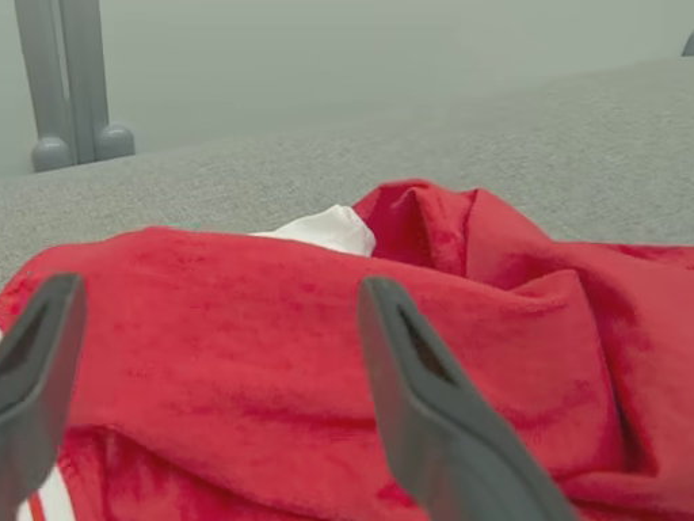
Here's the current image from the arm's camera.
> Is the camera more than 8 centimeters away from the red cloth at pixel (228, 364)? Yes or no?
Yes
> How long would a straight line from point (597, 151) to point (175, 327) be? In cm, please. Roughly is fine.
About 31 centimeters
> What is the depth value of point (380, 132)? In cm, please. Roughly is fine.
About 43 centimeters
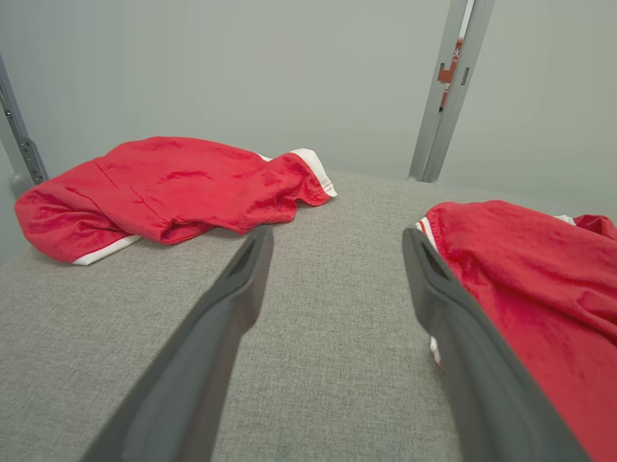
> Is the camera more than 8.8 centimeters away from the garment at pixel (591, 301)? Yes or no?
Yes
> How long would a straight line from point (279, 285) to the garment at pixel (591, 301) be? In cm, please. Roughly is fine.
About 23 centimeters
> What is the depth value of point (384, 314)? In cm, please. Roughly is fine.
About 23 centimeters
